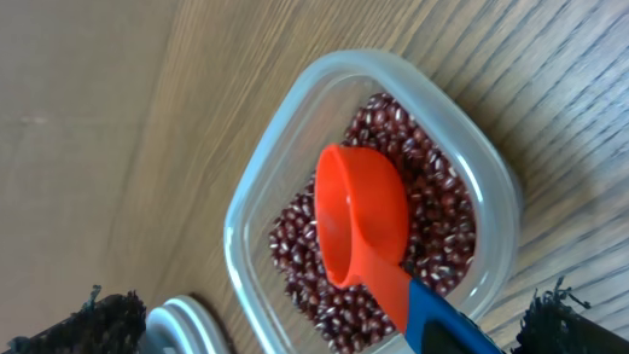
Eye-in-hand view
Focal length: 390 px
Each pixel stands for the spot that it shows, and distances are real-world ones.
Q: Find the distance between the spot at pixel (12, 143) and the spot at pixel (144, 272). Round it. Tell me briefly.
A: About 0.23 m, straight-line.
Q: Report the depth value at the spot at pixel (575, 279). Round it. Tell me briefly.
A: Depth: 0.16 m.
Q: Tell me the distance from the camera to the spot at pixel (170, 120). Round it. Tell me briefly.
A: Around 0.45 m.
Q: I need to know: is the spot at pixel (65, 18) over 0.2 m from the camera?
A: yes
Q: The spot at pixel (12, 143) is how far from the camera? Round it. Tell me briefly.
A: Roughly 0.45 m from the viewpoint.
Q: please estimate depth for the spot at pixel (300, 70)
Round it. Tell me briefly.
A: 0.28 m or so.
